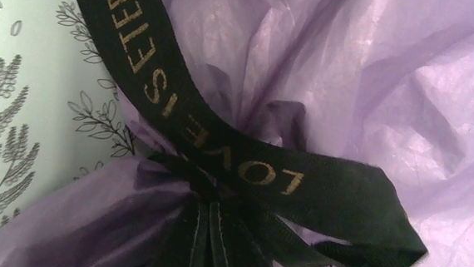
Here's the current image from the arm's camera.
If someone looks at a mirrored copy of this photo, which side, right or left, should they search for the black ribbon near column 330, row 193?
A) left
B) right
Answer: A
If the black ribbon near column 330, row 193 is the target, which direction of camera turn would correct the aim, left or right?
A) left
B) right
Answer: B
